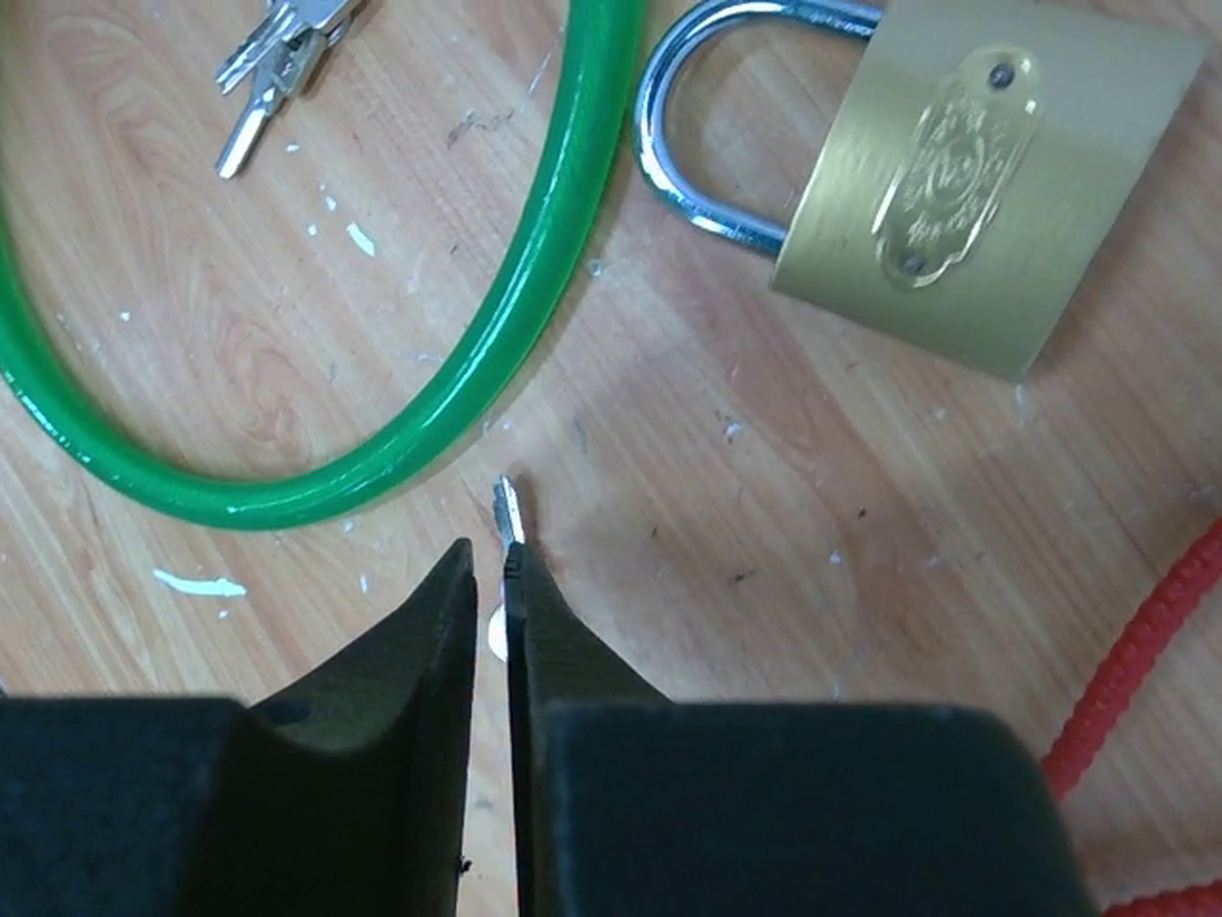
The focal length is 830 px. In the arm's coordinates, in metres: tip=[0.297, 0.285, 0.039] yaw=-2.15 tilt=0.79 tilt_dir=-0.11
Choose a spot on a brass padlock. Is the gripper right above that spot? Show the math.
Brass padlock: pixel (1016, 94)
Going straight down, the gripper lands at: (550, 528)
Gap right in the picture ≈ 0.076 m
Gap up in the picture ≈ 0.074 m
Picture right, in the arm's axes = (cos(yaw), sin(yaw)) = (cos(-2.15), sin(-2.15)) = (-0.547, -0.837)
Picture up, in the arm's axes = (-sin(yaw), cos(yaw)) = (0.837, -0.547)
Move = gap right * picture right + gap up * picture up = 0.076 * (-0.547, -0.837) + 0.074 * (0.837, -0.547) = (0.020, -0.104) m
Goal = tip + move = (0.297, 0.285) + (0.020, -0.104) = (0.317, 0.181) m
Length of the move = sqrt(0.020^2 + (-0.104)^2) = 0.106 m
Lined up (within 0.02 m)? 0.106 >= 0.02, so no
